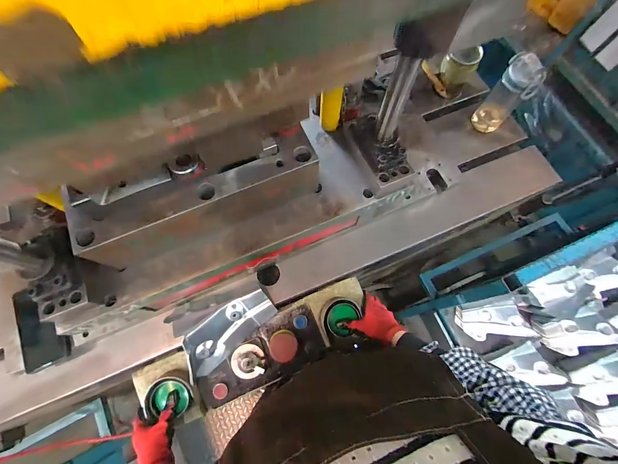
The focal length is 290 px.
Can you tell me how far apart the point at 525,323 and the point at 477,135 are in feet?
2.038

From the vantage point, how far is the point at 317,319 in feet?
2.062

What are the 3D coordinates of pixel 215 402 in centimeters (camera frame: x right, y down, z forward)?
(-18.9, 34.3, 59.3)

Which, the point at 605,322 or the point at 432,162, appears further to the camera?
the point at 605,322

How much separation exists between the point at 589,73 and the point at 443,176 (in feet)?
3.978

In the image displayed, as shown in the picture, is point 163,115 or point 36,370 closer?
point 163,115

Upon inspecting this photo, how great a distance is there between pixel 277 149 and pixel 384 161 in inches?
7.15

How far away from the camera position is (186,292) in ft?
1.944

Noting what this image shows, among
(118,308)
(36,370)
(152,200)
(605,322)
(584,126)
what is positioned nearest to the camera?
(152,200)

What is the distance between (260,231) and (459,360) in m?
0.373

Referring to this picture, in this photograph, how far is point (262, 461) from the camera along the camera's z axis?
10.25 inches

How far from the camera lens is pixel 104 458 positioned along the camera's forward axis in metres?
0.793

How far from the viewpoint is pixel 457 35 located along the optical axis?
25.4 centimetres

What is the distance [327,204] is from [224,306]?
28.7 centimetres

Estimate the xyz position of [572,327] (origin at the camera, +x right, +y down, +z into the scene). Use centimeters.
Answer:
(83.1, 30.3, 92.8)

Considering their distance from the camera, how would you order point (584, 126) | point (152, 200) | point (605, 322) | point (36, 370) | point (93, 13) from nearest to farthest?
point (93, 13), point (152, 200), point (36, 370), point (605, 322), point (584, 126)

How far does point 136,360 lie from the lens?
596 mm

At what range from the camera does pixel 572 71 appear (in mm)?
1385

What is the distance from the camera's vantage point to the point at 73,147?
8.33 inches

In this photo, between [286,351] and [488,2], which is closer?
[488,2]

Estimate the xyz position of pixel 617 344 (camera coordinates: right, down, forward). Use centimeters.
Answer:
(95.0, 34.6, 90.7)

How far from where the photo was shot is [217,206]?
0.454 meters

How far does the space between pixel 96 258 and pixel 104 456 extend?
2.242 feet
